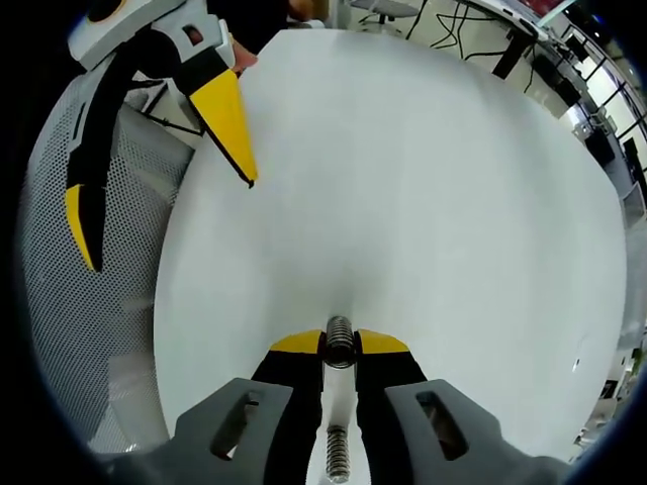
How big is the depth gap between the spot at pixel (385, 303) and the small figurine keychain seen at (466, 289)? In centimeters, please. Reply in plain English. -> No small figurine keychain in view, so I can't say.
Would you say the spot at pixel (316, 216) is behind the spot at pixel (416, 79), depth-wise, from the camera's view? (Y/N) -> N
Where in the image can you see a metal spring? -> (341, 343)
